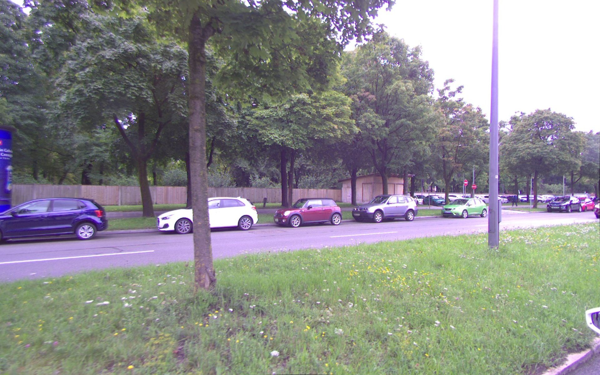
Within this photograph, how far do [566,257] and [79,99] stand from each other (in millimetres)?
15743

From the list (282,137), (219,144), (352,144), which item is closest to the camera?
(282,137)

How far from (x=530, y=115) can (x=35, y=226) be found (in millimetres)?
42417

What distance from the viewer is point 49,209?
10.3 m

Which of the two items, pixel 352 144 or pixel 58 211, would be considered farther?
pixel 352 144

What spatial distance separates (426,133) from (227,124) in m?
14.6

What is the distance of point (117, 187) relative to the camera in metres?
29.5

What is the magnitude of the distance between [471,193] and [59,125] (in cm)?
4512

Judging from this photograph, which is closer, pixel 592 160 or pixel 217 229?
pixel 217 229

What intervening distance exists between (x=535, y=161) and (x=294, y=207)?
33409 millimetres

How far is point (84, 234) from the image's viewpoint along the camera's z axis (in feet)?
35.0

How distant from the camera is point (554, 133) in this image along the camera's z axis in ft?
108

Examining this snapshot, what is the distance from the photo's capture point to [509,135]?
35583 millimetres

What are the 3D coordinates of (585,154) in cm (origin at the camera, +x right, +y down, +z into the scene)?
(3423, -409, 3725)

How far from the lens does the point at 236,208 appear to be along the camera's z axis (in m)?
13.7

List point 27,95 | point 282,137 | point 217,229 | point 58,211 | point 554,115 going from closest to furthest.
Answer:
point 58,211
point 217,229
point 282,137
point 27,95
point 554,115

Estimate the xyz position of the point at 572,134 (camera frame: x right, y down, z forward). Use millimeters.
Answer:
(28063, -5545, 31942)

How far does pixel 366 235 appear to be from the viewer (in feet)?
35.7

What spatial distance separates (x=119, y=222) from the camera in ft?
45.8

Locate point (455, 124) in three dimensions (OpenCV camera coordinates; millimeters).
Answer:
(12593, -5161, 25276)

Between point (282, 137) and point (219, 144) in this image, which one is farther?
point (219, 144)

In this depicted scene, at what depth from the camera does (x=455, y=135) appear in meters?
27.0

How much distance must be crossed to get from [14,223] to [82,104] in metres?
4.44
